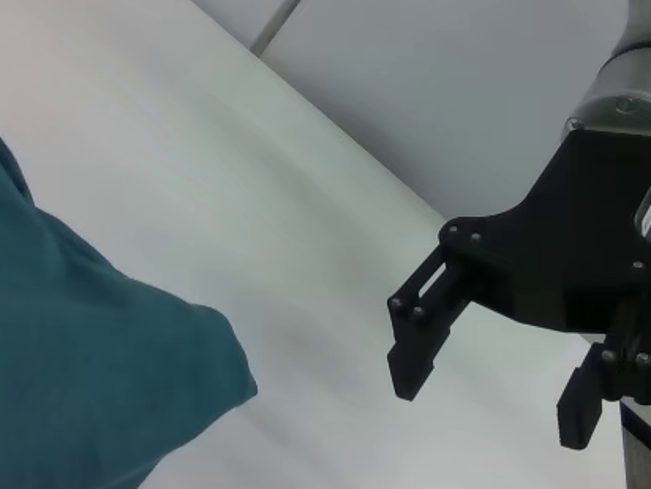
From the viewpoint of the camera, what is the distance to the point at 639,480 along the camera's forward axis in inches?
82.15

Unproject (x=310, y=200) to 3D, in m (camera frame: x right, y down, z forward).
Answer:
(-0.010, -0.029, 0.627)

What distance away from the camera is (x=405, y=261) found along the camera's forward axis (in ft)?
2.143

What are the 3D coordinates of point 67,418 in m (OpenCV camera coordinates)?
(-0.066, 0.045, 0.247)

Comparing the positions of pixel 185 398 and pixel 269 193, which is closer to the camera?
pixel 185 398

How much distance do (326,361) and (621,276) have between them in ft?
0.597

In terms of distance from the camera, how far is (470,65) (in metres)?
0.752

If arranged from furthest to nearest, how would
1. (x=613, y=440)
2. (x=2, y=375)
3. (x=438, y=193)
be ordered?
(x=438, y=193), (x=613, y=440), (x=2, y=375)

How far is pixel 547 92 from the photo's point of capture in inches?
29.37

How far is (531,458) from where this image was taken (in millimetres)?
551

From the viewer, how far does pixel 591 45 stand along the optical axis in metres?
0.725

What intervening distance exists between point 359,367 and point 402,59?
342 millimetres

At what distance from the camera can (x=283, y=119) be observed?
0.710 metres

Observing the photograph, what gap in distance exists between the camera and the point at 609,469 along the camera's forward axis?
24.14 inches

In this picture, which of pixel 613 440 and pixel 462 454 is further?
pixel 613 440

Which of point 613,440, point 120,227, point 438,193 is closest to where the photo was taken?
point 120,227

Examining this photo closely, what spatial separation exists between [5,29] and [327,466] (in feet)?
0.979

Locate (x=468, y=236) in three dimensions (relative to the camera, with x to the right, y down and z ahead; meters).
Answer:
(0.055, -0.003, 0.375)

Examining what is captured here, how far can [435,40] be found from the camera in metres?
0.752

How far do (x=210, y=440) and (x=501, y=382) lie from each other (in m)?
0.276

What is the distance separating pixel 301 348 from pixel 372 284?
4.85 inches

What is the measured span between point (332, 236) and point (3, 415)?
0.378m

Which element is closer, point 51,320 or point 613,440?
point 51,320
